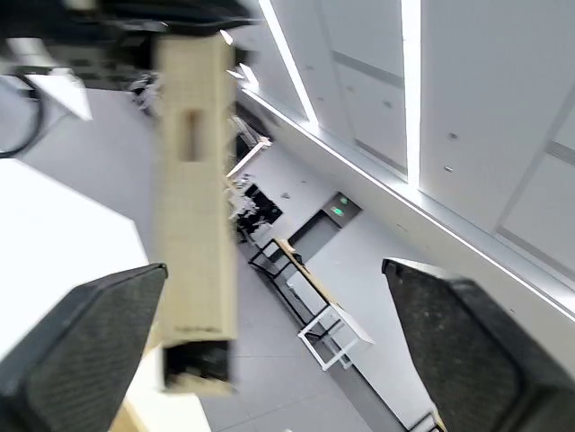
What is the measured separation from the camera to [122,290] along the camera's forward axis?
71 millimetres

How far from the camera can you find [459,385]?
61 mm

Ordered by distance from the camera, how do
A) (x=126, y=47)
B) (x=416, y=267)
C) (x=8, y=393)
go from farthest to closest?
(x=126, y=47)
(x=416, y=267)
(x=8, y=393)

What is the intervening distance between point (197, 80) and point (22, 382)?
13.8cm

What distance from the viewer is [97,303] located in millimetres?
62

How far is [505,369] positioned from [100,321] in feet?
0.277

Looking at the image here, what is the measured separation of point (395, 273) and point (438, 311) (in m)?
0.025

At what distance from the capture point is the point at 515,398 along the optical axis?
0.048 m

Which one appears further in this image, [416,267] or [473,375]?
[416,267]

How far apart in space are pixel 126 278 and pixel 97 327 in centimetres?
1.5

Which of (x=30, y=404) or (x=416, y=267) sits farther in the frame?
(x=416, y=267)

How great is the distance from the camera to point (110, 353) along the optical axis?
67 mm

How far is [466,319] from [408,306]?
0.077 feet

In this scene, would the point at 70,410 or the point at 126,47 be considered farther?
the point at 126,47

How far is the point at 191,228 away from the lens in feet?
0.405

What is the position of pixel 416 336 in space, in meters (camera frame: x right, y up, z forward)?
(0.038, -0.028, 0.078)

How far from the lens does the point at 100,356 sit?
0.063 meters

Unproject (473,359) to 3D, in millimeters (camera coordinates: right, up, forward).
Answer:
(40, -26, 58)

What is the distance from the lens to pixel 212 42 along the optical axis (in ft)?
0.458

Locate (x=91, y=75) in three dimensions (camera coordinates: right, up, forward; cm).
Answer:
(-12.7, 10.7, 17.9)

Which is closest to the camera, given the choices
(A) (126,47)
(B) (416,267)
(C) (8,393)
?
(C) (8,393)

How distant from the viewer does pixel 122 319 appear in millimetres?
72
